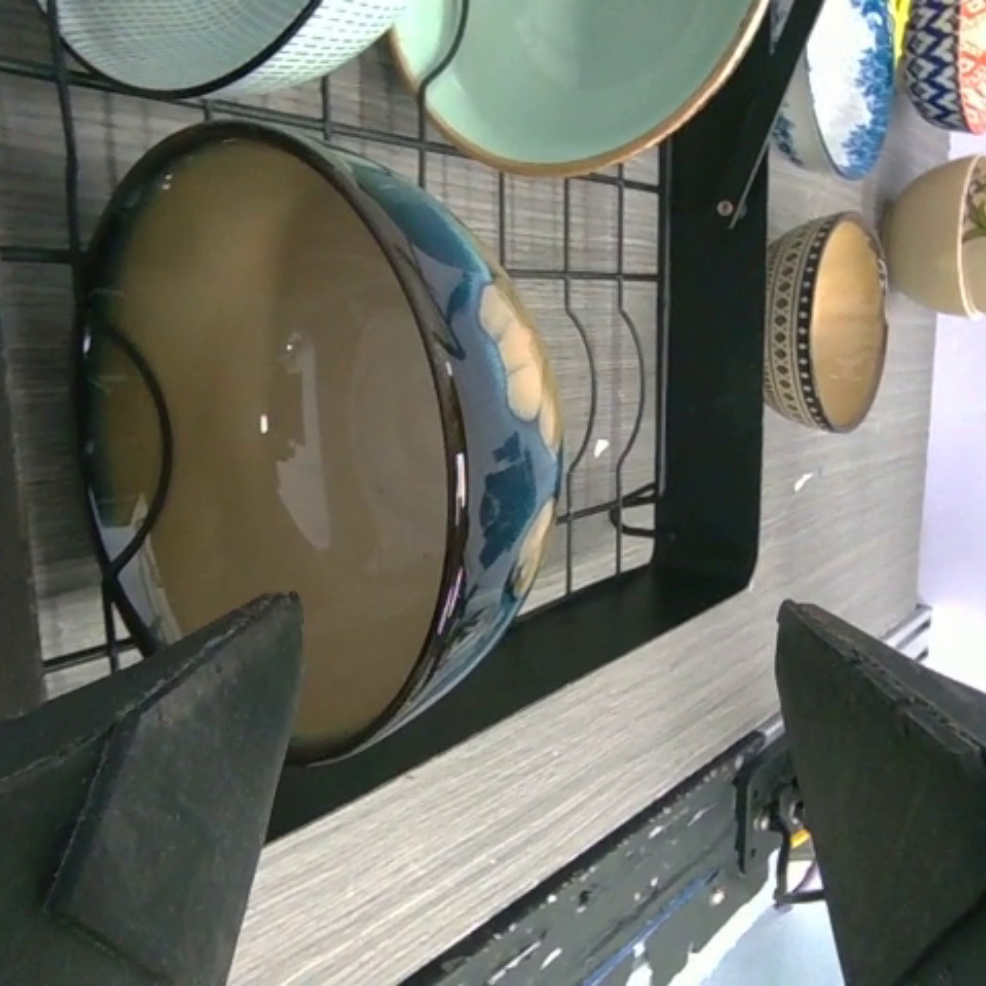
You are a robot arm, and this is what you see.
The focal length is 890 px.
<question>lateral offset of the bowl at [342, 477] from the gripper fingers (centimeters)?</question>
<answer>3.5 cm left</answer>
<question>Determine if the end effector, advanced 1 cm along its pointing direction, would still be short of the bowl at [342, 477]. Write 1 for yes and 0 for no.</question>
<answer>1</answer>
<question>Looking down the gripper's axis, how far ahead of the tips is the dish rack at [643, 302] (centimeters)?</question>
<answer>around 22.2 cm</answer>
